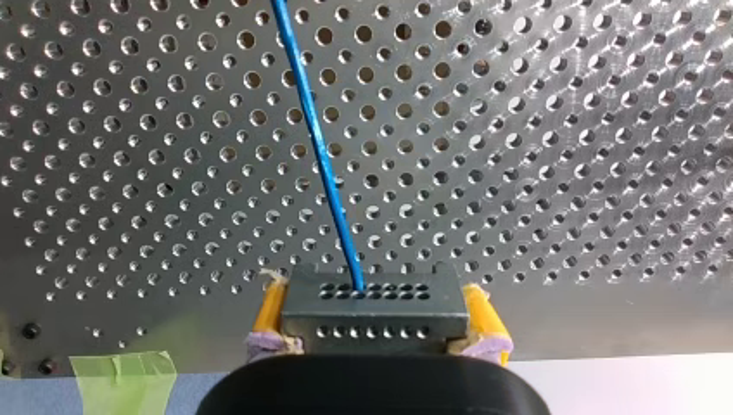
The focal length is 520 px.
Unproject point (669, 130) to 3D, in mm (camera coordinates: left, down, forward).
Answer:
(-165, -50, 287)

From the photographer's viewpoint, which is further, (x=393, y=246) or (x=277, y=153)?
(x=393, y=246)

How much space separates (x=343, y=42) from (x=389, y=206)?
9.6cm

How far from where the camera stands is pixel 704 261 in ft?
1.063

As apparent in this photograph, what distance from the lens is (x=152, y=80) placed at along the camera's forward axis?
0.905 ft

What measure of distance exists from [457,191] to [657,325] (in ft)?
0.552

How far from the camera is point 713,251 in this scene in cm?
32.1

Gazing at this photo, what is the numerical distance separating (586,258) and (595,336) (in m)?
0.062

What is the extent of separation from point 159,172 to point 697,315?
1.146ft

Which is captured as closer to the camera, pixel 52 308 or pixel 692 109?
pixel 692 109

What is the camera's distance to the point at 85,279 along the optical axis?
0.331 m

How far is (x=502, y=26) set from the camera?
26.4 cm

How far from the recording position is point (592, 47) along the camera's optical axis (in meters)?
0.268

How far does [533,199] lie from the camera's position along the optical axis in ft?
1.001

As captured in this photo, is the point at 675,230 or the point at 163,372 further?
the point at 163,372

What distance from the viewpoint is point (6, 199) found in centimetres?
30.6

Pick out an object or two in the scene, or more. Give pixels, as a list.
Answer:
- dark connector (372, 300)

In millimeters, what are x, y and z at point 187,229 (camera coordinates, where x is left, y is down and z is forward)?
(109, 4, 315)
